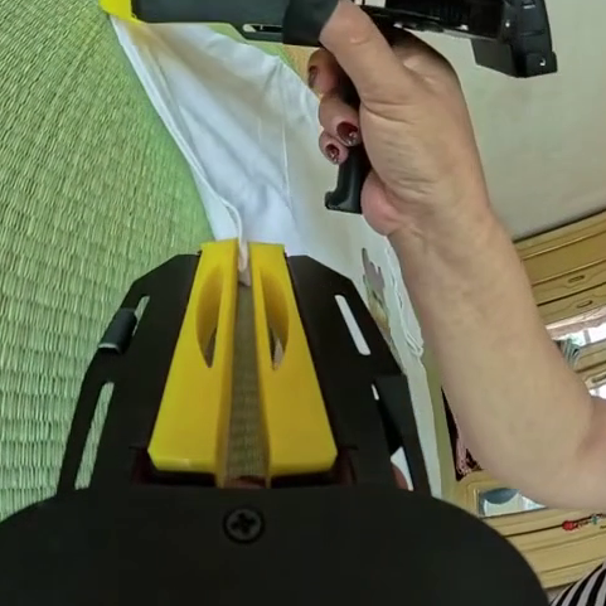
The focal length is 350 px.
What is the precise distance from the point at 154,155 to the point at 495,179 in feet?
5.491

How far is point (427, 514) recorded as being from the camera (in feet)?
0.181

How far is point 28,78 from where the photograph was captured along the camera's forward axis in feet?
0.382

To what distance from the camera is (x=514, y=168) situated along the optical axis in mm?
1394

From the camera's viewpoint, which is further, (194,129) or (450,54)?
(450,54)

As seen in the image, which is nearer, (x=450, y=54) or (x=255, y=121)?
(x=255, y=121)

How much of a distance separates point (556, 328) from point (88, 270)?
2313 millimetres

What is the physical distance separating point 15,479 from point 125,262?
0.114m

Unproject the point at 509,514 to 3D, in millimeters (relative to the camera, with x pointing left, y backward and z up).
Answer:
(-1235, -1729, -1244)

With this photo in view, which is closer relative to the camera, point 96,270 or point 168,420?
point 168,420

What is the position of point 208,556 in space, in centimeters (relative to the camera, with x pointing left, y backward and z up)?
(1.3, -4.6, -3.9)

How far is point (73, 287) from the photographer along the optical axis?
135 millimetres

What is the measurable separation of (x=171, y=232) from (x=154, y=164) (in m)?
0.046

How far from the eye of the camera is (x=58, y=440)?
0.376 feet

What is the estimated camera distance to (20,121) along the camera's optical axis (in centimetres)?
11.4

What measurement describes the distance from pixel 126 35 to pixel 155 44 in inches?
1.39

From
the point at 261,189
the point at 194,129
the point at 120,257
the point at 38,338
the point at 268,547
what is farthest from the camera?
the point at 261,189

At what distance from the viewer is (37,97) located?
0.122 meters

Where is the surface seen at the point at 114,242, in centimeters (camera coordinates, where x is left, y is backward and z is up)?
(9.5, -16.0, 2.9)

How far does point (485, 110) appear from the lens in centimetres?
106.6

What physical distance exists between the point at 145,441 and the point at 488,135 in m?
1.505

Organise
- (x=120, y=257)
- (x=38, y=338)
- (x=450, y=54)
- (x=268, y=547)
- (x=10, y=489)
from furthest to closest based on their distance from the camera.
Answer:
(x=450, y=54), (x=120, y=257), (x=38, y=338), (x=10, y=489), (x=268, y=547)

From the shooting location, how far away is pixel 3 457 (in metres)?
0.092
